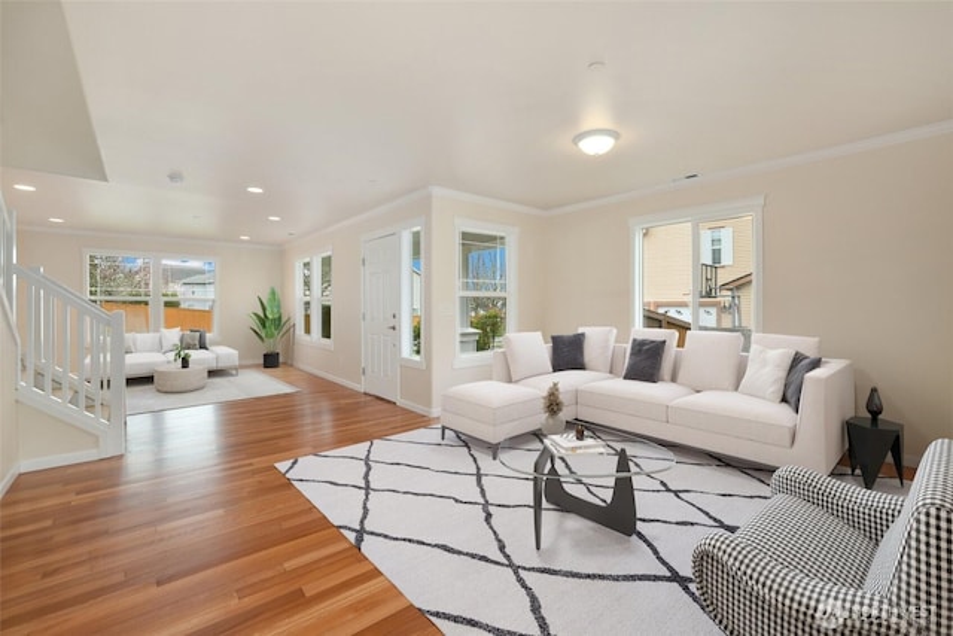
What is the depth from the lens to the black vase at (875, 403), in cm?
291.4
